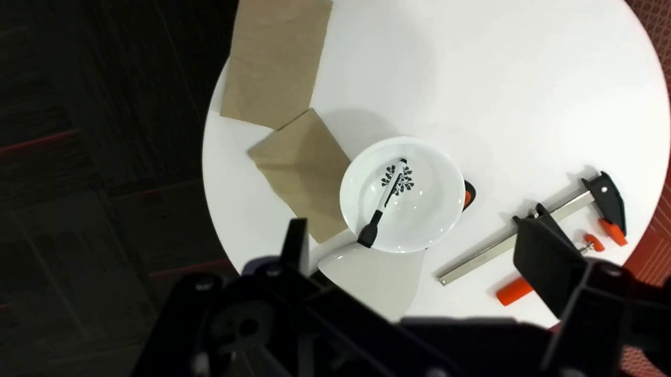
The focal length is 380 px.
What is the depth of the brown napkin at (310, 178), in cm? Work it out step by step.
Physical span ≈ 10.5 cm
Opposite edges: (282, 199), (345, 154)
Apparent span = √((345 - 282)² + (199 - 154)²) = 77 px
Depth = focal length · physical span / apparent span = 380 · 10.5 / 77 = 51.8 cm
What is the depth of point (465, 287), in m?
0.575
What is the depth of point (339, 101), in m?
0.475
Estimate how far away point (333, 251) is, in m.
0.552
